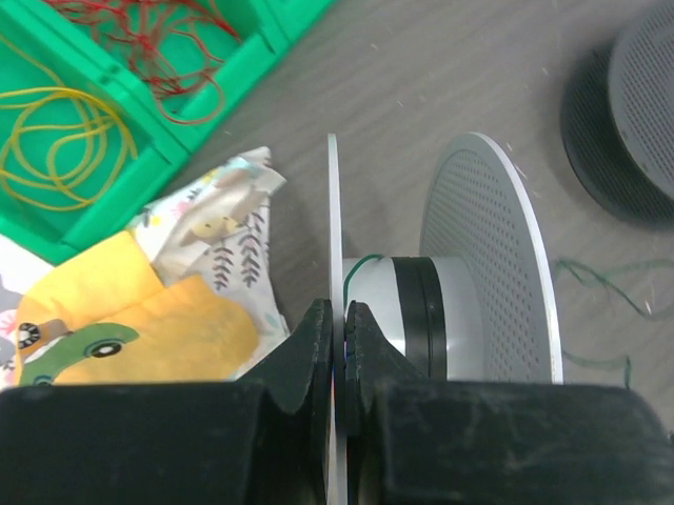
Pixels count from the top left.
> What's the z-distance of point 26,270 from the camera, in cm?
31 cm
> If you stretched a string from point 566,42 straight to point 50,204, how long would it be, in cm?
48 cm
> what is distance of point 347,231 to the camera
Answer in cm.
39 cm
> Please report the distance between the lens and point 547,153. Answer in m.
0.42 m
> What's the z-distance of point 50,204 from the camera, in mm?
355 mm
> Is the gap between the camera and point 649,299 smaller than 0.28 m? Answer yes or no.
no
